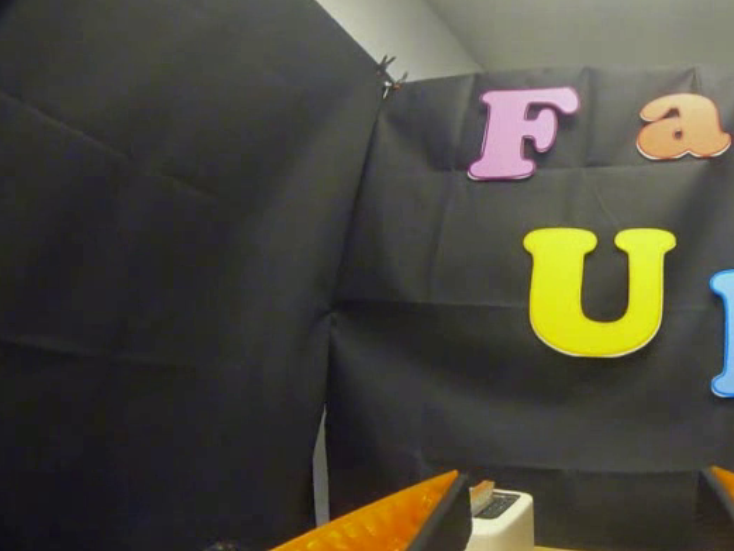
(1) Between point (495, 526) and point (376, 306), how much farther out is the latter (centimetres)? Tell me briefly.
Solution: 55.2 cm, approximately.
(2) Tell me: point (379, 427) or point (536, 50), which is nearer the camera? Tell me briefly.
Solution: point (379, 427)
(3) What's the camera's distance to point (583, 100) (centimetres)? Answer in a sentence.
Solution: I'd estimate 104.1 cm.
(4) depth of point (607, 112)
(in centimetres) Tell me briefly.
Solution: Estimated at 99.5 cm.
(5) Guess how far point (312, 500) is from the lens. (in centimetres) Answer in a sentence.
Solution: It's about 90.2 cm away.
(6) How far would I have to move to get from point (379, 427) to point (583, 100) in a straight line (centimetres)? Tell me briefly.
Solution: Around 104.0 cm.
